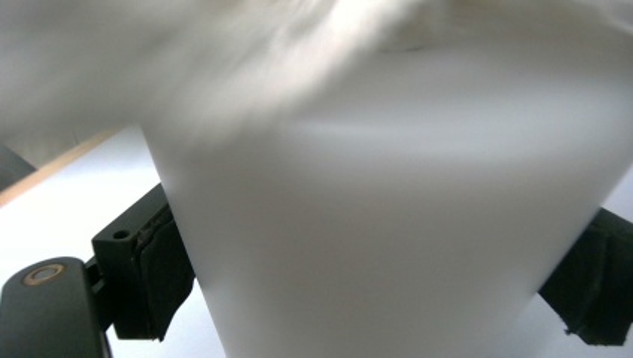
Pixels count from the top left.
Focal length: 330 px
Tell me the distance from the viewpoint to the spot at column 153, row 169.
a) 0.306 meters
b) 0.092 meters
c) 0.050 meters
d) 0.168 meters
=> a
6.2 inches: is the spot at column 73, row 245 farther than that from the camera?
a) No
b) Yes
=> b
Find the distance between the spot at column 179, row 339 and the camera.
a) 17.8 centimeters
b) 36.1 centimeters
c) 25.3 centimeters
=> a
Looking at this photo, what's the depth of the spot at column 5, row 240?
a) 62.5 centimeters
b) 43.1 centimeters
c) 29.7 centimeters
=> c
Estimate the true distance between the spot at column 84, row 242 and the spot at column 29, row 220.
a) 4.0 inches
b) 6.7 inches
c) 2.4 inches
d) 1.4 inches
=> a
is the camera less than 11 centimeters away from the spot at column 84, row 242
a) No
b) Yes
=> a
